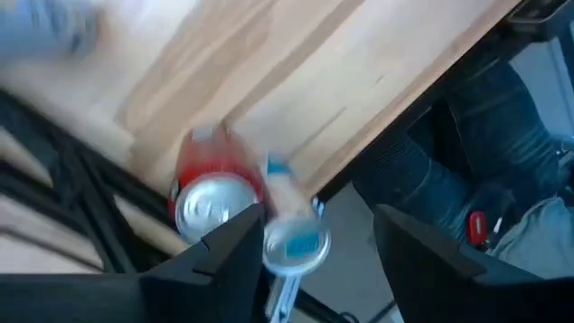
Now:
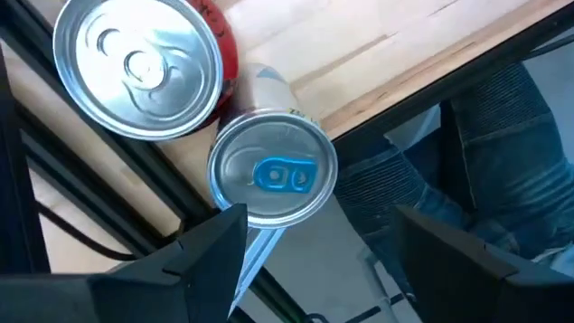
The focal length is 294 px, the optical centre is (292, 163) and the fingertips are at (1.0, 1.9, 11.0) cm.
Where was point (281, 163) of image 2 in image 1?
[298, 240]
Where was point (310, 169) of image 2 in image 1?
[315, 238]
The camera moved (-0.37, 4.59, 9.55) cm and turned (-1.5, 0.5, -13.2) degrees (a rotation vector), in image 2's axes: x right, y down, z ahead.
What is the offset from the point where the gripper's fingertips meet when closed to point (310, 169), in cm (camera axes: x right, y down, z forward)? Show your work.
In image 1: (315, 238)
Lens distortion: small
Corrected for the turn = (315, 238) rotated by (1.5, -0.5, 13.2) degrees = (296, 233)
Disparity in y = 233 - 169 = 64 px
Pixels from centre = 233 - 163 = 70 px
Depth = (focal length * move down - pixels from centre * move ahead) / disparity = (294 * 4.59 - 70 * 9.55) / 64 = (1349.46 - 668.5) / 64 = 680.96 / 64 = 10.6 cm
Right of the camera = (x - centre x) * depth / focal length = (310 - 292) * 10.6 / 294 = 0.6 cm
Down from the camera = (y - centre y) * depth / focal length = (169 - 163) * 10.6 / 294 = 0.2 cm
Offset = (right, down, depth) - fingertips = (0.6, 0.2, 10.6) - (1.0, 1.9, 11.0) = (-0.4, -1.7, -0.4) cm
Would the fingertips close on that exact spot? maybe
